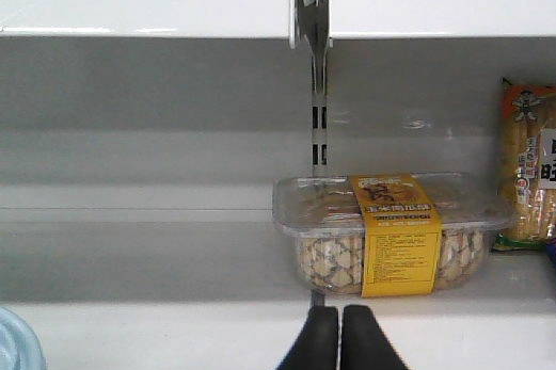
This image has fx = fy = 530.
Along the gripper's pointing direction, the yellow label at (401, 219) lies ahead of the fingertips by 36 cm.
Lining my fingers up with the yellow label at (401, 219) takes a sideways move of 6 cm to the right.
